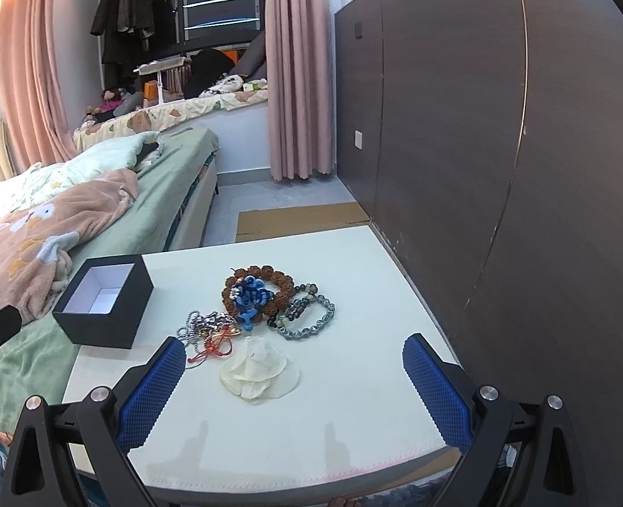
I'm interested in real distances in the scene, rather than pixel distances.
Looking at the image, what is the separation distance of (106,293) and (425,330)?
17.61 inches

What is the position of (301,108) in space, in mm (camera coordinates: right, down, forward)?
(-50, -886, 1510)

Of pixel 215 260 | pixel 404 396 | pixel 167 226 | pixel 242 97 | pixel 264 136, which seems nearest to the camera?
pixel 404 396

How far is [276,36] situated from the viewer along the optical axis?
121.8 centimetres

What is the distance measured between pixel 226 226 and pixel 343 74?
1.148 meters

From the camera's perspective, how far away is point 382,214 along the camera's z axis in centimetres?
125.4

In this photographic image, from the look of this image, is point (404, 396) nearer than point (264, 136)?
Yes

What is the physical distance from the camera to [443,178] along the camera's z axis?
0.752 meters

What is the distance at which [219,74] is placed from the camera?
1.751m

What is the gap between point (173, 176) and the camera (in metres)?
0.820

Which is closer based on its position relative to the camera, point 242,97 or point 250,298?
point 250,298

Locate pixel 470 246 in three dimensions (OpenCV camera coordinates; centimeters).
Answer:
(44.2, -2.0, 66.7)

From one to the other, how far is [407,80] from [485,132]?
1.440 feet

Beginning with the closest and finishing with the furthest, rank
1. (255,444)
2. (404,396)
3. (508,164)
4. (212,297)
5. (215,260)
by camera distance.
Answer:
(255,444)
(404,396)
(212,297)
(215,260)
(508,164)

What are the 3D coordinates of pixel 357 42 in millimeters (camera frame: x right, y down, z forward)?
(259, -1098, 1108)

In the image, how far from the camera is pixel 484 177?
574mm

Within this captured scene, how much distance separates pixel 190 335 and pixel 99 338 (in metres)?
0.120

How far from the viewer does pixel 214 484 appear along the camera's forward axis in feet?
0.503

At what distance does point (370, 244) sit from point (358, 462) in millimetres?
317

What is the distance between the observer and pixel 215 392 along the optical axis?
23.2cm

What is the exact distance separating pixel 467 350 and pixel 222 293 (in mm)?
720

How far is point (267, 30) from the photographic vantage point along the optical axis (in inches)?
47.46

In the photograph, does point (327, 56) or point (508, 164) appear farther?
point (327, 56)
